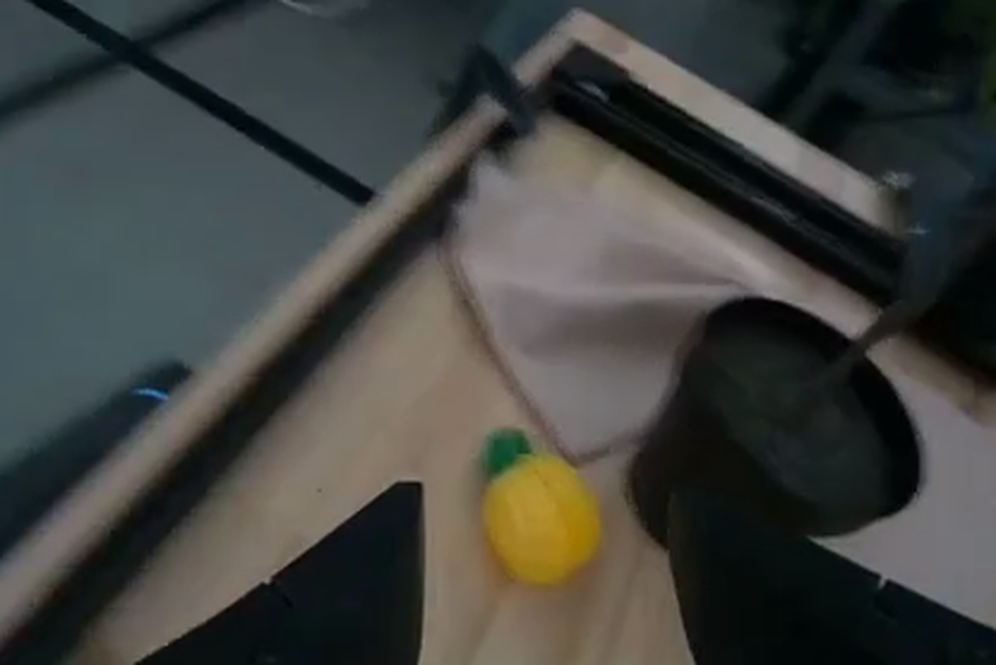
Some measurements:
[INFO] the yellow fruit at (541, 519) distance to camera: 34cm.
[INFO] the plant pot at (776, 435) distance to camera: 34cm.
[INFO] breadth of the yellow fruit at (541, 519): 5cm.
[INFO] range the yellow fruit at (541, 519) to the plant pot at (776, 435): 11cm.
